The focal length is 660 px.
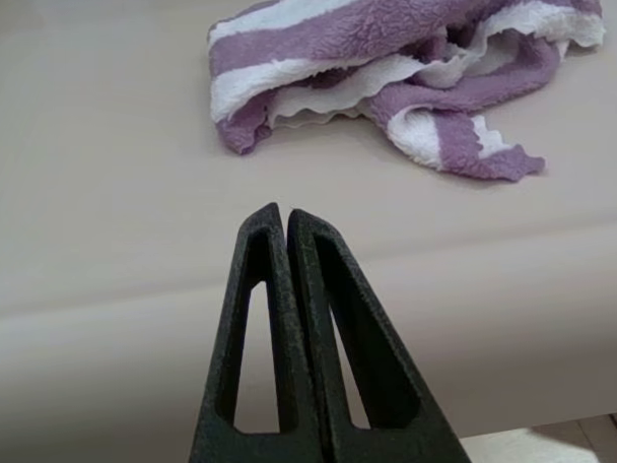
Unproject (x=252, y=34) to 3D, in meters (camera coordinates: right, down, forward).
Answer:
(-0.025, -0.084, 0.279)

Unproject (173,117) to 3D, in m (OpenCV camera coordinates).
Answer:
(-0.062, -0.051, 0.292)

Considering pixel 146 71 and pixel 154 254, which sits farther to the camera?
pixel 146 71

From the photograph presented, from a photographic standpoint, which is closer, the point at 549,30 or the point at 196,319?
the point at 196,319

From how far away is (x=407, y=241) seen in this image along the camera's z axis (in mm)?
238

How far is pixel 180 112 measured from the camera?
29.4 cm

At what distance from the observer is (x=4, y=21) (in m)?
0.363

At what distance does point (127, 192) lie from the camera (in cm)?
25.7

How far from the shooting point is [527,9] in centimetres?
29.9

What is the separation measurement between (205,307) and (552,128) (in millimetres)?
168

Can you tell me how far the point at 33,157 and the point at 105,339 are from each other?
0.364 ft

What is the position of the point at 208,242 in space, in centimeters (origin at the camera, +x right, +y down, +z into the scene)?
(-3.7, 0.4, 23.7)

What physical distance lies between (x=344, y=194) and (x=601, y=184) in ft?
0.317

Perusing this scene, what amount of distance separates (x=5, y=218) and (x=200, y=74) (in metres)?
0.119

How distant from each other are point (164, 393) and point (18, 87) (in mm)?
189

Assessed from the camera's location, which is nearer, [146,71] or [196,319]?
[196,319]

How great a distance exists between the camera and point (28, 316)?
208 millimetres

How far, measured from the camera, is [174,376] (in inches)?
8.06

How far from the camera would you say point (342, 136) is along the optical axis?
28.3 centimetres

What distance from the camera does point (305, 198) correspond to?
0.253 metres

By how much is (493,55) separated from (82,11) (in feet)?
0.738
